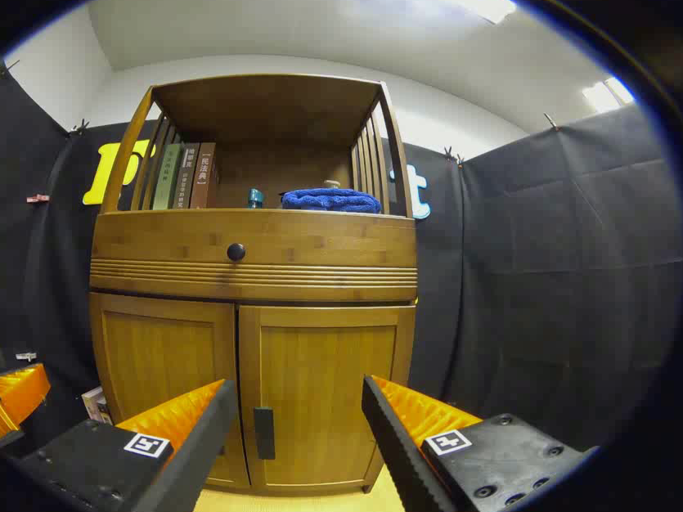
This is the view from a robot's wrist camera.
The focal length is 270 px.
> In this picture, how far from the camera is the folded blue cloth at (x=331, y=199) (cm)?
The camera is 45.8 centimeters from the folded blue cloth at (x=331, y=199).
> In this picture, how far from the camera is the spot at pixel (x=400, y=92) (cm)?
The camera is 160.3 centimeters from the spot at pixel (x=400, y=92).
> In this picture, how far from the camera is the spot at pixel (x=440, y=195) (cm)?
The camera is 120.0 centimeters from the spot at pixel (x=440, y=195).
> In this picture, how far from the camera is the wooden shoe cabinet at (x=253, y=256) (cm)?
The camera is 34.5 centimeters from the wooden shoe cabinet at (x=253, y=256).
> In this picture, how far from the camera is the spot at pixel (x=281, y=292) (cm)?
The camera is 34.4 centimeters from the spot at pixel (x=281, y=292).
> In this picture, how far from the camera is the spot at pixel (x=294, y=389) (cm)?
The camera is 33.0 centimeters from the spot at pixel (x=294, y=389).
